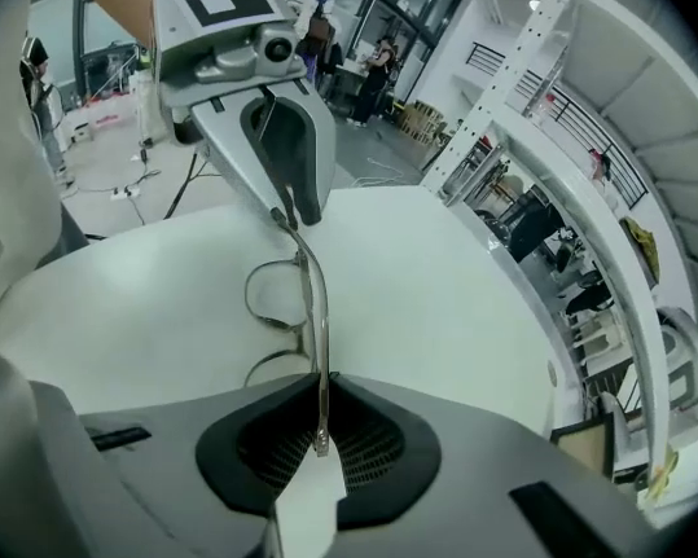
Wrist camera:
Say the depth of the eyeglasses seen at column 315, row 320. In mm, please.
~151 mm
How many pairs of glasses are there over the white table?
There is one pair of glasses.
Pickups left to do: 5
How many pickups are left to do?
There are 5 pickups left to do.
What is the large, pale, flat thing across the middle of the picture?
A white tabletop.
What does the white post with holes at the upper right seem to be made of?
It seems to be made of painted metal.
